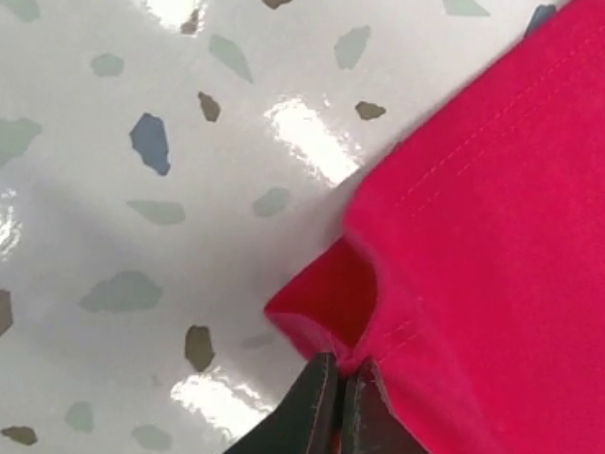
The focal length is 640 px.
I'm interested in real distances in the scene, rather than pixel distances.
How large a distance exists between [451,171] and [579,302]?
2.68 inches

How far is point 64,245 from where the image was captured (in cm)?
17.3

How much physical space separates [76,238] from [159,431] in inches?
2.34

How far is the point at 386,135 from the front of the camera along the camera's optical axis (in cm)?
18.8

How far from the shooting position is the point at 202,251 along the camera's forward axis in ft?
0.593

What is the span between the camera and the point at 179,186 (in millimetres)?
177

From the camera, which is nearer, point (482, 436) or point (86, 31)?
point (86, 31)

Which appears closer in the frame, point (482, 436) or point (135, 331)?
point (135, 331)

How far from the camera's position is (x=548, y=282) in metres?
0.207

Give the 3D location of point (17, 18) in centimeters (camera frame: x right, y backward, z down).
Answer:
(-6.7, -16.4, -4.9)

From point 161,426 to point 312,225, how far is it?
72 millimetres

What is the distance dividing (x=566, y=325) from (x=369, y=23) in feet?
0.392

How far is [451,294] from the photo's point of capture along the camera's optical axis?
7.83 inches

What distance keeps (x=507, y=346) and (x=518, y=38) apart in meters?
0.099

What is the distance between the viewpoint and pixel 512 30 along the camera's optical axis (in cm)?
19.1

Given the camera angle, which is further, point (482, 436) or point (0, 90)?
point (482, 436)

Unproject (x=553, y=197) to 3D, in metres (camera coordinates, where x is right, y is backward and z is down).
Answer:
(0.082, -0.202, -0.010)

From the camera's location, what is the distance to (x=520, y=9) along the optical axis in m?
0.191

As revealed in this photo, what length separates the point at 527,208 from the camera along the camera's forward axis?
0.201 meters

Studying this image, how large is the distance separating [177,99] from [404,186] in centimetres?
6.8

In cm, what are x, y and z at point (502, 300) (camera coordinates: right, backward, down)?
(6.6, -20.4, 2.4)
